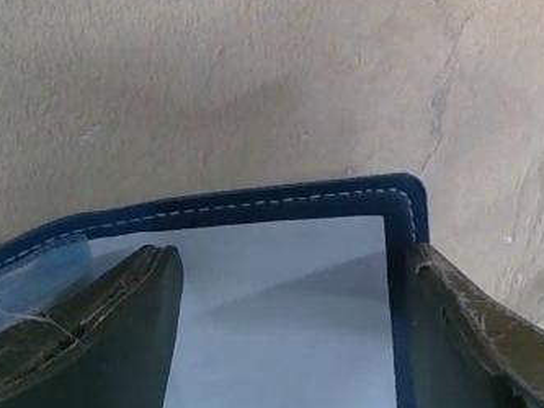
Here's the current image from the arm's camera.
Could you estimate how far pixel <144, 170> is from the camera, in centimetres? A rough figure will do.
roughly 16 centimetres

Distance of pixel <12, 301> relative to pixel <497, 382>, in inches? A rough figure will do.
roughly 4 inches

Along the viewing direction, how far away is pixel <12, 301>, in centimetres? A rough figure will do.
roughly 15 centimetres

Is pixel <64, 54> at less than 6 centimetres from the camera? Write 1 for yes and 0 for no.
0

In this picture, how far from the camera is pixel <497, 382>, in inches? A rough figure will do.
roughly 3 inches

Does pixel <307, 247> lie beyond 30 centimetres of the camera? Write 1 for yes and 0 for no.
0

